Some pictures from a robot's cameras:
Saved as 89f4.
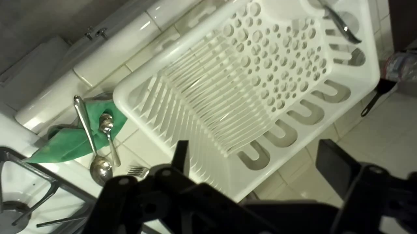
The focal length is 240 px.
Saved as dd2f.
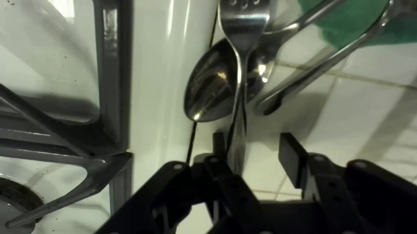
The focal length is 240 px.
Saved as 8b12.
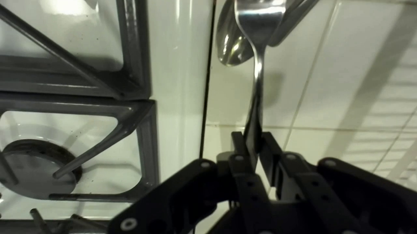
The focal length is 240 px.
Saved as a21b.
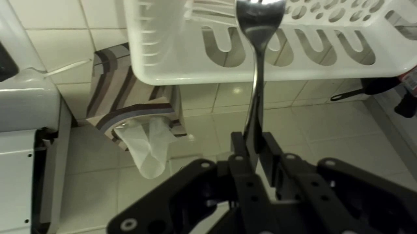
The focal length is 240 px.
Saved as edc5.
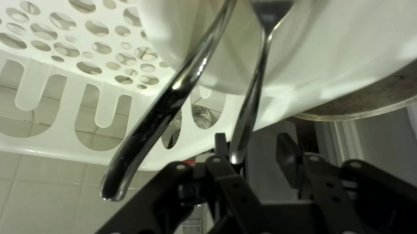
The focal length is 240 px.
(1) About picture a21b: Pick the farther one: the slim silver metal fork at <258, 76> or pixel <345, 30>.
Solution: pixel <345, 30>
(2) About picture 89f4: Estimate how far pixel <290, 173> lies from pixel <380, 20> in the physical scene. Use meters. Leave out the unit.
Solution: 0.475
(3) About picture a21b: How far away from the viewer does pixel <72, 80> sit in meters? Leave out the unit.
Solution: 0.432
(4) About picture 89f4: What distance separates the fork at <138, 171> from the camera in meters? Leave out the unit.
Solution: 0.513
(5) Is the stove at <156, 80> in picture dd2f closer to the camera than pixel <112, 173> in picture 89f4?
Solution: Yes
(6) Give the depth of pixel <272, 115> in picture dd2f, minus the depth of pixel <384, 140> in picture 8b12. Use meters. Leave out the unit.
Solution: -0.076
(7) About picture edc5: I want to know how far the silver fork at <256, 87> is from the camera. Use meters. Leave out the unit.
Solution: 0.145
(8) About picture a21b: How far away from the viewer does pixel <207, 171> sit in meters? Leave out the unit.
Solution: 0.113
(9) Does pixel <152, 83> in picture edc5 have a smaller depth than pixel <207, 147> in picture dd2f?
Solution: No
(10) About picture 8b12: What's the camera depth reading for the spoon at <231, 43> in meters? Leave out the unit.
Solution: 0.150
